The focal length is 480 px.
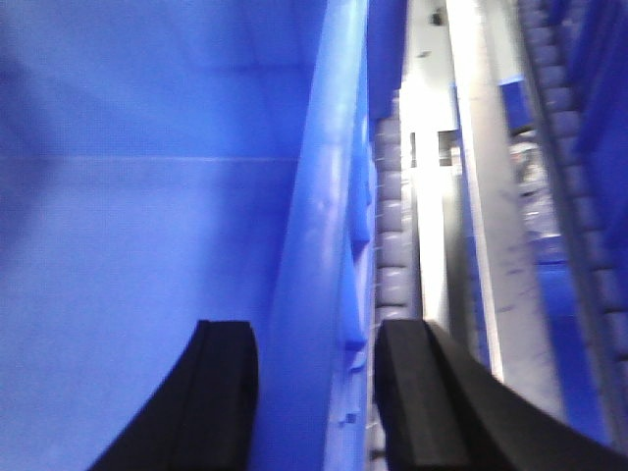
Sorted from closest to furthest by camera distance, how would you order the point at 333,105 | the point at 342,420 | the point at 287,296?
the point at 287,296, the point at 333,105, the point at 342,420

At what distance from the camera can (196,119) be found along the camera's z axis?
316mm

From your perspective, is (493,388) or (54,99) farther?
(54,99)

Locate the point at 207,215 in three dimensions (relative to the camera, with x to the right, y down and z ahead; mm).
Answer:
(-70, -3, 324)

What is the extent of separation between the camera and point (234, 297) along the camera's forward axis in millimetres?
291

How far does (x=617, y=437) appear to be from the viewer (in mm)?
301

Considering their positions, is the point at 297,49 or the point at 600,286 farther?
the point at 600,286

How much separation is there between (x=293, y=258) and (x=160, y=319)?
186 millimetres

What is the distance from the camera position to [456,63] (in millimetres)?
511

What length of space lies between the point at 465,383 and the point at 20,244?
338 millimetres

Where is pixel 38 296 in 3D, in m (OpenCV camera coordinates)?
(-0.173, 0.049, 0.310)

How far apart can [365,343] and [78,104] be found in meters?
0.238

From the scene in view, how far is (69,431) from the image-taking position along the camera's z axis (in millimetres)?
262

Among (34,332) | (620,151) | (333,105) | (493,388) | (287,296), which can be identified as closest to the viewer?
(493,388)

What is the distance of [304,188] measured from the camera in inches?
5.68

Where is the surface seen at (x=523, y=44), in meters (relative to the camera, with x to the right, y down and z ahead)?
(0.239, -0.198, 0.552)

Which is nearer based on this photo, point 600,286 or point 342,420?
point 342,420

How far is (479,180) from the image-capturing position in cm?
41.0

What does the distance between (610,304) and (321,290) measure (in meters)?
0.305

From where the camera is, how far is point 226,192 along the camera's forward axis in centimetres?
33.3

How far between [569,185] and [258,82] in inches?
11.30

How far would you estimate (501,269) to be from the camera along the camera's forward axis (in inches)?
13.91
